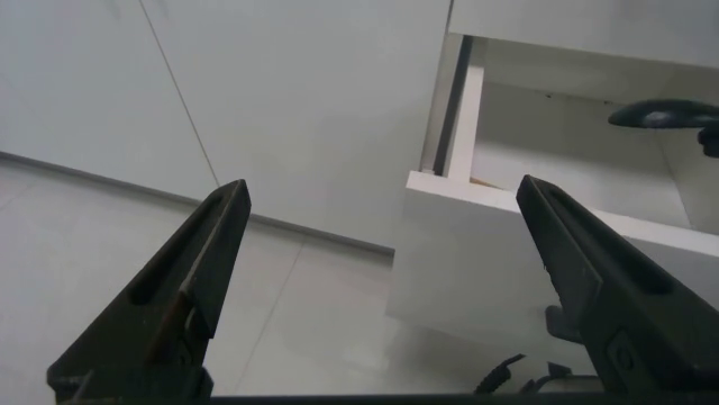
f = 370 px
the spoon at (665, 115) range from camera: 24 cm
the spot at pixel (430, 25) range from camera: 35 cm
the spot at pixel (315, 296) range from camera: 71 cm
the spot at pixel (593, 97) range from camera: 57 cm
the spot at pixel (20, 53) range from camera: 55 cm
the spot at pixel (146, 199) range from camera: 84 cm
